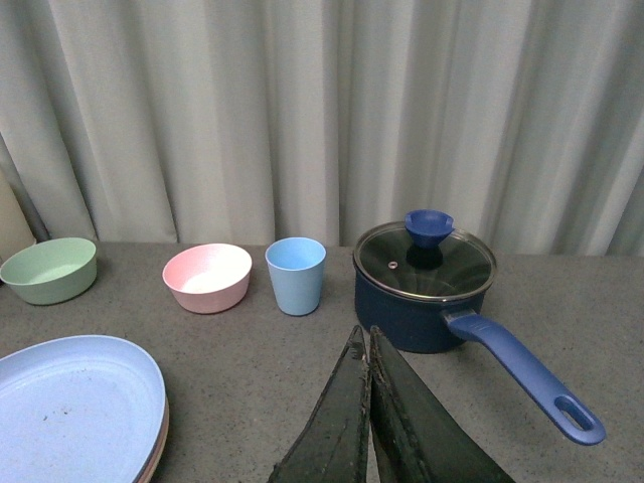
How much distance separates the camera from the blue cup, in millimetres? A rough figure will do. Use a full sentence. The blue cup is at a depth of 558 mm.
From the blue cup located at <294, 259>, how far is the green bowl located at <65, 279>, in millimetres? A rough figure will do. Use a full sentence. The Euclidean distance from the blue cup located at <294, 259> to the green bowl located at <65, 279> measures 315 mm.
wondering how long the blue cup is
(in millimetres) A rough figure will do. Use a full sentence. The maximum extent of the blue cup is roughly 105 mm.
Please work out how wide the pink bowl located at <206, 277> is. (in millimetres) A rough figure will do. Use a full sentence. The pink bowl located at <206, 277> measures 117 mm across.
